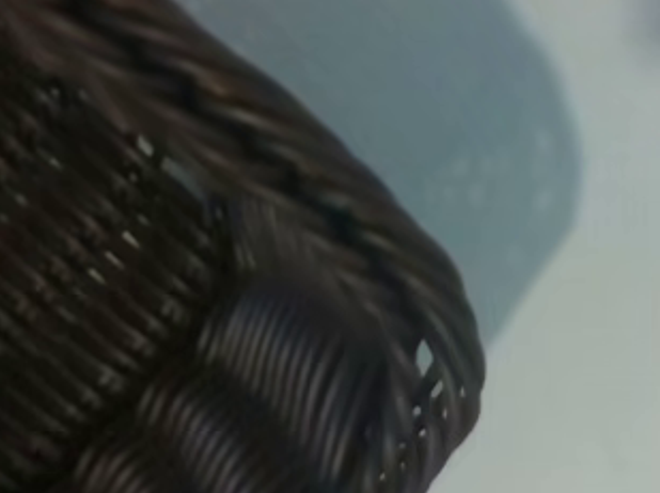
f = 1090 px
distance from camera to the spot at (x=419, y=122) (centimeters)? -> 27.9
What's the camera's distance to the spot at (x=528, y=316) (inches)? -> 10.8
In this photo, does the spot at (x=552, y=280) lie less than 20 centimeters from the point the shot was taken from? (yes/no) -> No.
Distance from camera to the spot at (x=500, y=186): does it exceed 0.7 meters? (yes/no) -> No.
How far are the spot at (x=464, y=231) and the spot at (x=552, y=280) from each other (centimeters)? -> 2.6
